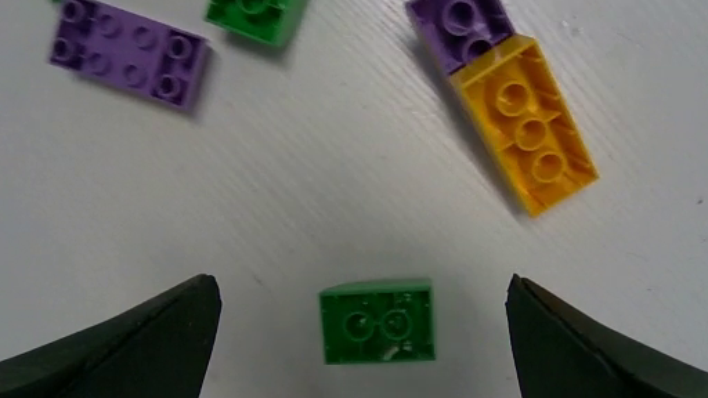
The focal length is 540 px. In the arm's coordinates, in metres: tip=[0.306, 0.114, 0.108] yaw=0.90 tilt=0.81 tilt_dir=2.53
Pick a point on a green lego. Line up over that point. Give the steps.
Green lego: pixel (376, 321)
Going straight down, the gripper lands at: (383, 249)
Error right in the picture ≈ -0.001 m
Error up in the picture ≈ -0.029 m
Picture right, in the arm's axes = (cos(yaw), sin(yaw)) = (cos(0.90), sin(0.90)) = (0.622, 0.783)
Picture up, in the arm's axes = (-sin(yaw), cos(yaw)) = (-0.783, 0.622)
Move = error right × picture right + error up × picture up = -0.001 × (0.622, 0.783) + (-0.029) × (-0.783, 0.622) = (0.022, -0.019) m
New position = tip + move = (0.306, 0.114) + (0.022, -0.019) = (0.328, 0.095) m
Length of the move = √(0.022² + (-0.019)²) = 0.029 m
Already lined up (within 0.02 m)? 0.029 ≥ 0.02, so no
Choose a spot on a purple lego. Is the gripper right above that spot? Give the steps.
Purple lego: pixel (115, 47)
Going straight down, the gripper lands at: (383, 249)
Error right in the picture ≈ -0.113 m
Error up in the picture ≈ 0.086 m
Picture right, in the arm's axes = (cos(yaw), sin(yaw)) = (cos(0.90), sin(0.90)) = (0.622, 0.783)
Picture up, in the arm's axes = (-sin(yaw), cos(yaw)) = (-0.783, 0.622)
Move = error right × picture right + error up × picture up = -0.113 × (0.622, 0.783) + 0.086 × (-0.783, 0.622) = (-0.138, -0.035) m
New position = tip + move = (0.306, 0.114) + (-0.138, -0.035) = (0.168, 0.079) m
Length of the move = √((-0.138)² + (-0.035)²) = 0.142 m
Lined up (within 0.02 m)? 0.142 ≥ 0.02, so no
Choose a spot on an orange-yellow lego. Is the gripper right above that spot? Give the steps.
Orange-yellow lego: pixel (509, 90)
Going straight down, the gripper lands at: (383, 249)
Error right in the picture ≈ 0.049 m
Error up in the picture ≈ 0.065 m
Picture right, in the arm's axes = (cos(yaw), sin(yaw)) = (cos(0.90), sin(0.90)) = (0.622, 0.783)
Picture up, in the arm's axes = (-sin(yaw), cos(yaw)) = (-0.783, 0.622)
Move = error right × picture right + error up × picture up = 0.049 × (0.622, 0.783) + 0.065 × (-0.783, 0.622) = (-0.020, 0.079) m
New position = tip + move = (0.306, 0.114) + (-0.020, 0.079) = (0.286, 0.193) m
Length of the move = √((-0.020)² + 0.079²) = 0.081 m
Lined up (within 0.02 m)? 0.081 ≥ 0.02, so no
